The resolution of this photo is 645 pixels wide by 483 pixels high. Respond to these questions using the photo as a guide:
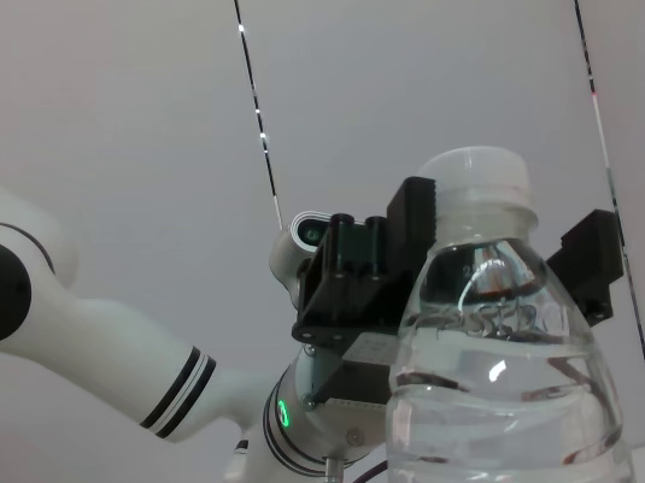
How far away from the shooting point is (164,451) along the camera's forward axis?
2.694 ft

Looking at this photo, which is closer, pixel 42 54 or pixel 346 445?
pixel 346 445

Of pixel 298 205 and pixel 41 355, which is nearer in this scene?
pixel 41 355

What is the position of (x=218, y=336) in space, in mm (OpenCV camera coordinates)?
(-118, 109, 834)

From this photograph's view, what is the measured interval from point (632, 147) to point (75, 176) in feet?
2.059

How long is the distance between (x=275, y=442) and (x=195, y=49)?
547 millimetres

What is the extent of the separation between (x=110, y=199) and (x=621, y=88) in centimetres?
59.1

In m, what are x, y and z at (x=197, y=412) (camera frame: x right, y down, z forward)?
(-0.076, 0.104, 0.445)

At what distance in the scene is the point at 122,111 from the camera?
82.7cm

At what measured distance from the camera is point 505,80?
877 millimetres

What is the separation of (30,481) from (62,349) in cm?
45.5

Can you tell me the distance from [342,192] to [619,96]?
1.099 feet

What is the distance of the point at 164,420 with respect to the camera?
43.9 centimetres

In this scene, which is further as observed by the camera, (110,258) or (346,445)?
(110,258)

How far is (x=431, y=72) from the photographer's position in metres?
0.867

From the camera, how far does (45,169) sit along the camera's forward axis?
81.4 cm

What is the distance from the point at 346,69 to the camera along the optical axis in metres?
0.857

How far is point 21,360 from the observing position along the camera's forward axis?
80.4 cm

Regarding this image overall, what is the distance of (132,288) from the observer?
823 millimetres

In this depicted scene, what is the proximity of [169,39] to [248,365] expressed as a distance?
1.248 feet

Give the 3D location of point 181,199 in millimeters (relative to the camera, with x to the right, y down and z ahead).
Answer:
(-160, -48, 833)
